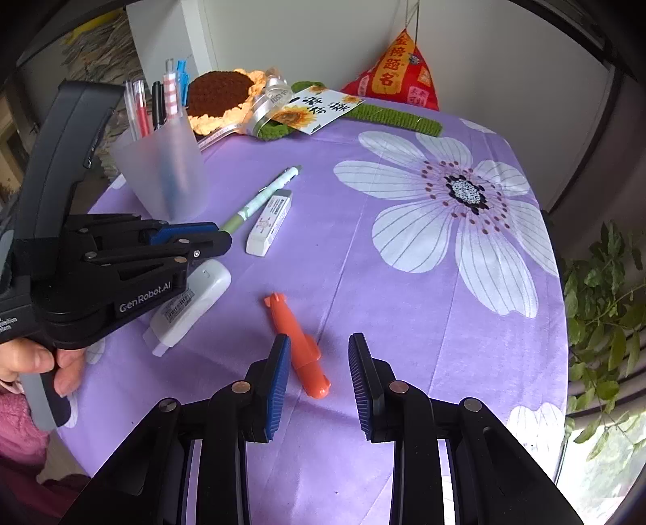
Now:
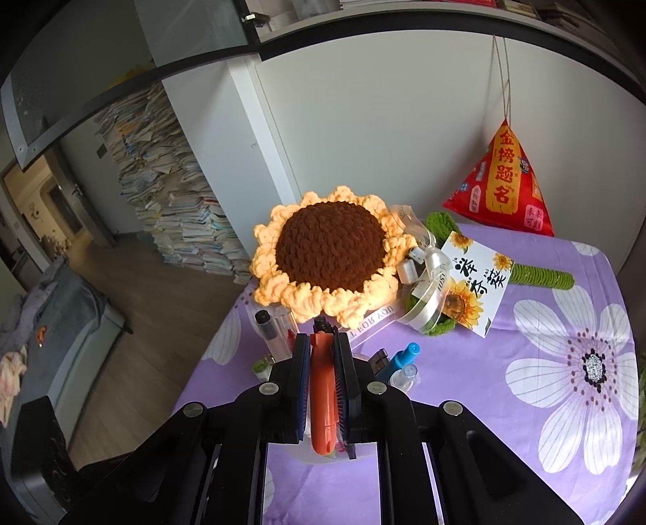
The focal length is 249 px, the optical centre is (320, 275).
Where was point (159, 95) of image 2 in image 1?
[123, 23]
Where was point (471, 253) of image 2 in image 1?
[322, 94]
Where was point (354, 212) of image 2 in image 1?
[231, 72]
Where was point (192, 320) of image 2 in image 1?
hidden
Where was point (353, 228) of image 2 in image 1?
[225, 79]
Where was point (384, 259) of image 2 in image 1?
[246, 99]
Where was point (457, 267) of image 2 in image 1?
[304, 100]
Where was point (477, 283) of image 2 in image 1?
[318, 108]
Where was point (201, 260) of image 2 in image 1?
hidden
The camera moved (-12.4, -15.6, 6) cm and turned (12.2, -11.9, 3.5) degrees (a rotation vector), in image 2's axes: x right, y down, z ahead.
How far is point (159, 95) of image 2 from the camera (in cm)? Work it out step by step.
Same point in image 1: (123, 23)
Lens distortion: too large to triangulate
Depth by eye ≈ 51.2 cm
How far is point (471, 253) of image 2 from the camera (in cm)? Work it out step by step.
Same point in image 1: (322, 94)
Lens distortion: too large to triangulate
Depth by eye ≈ 24.9 cm
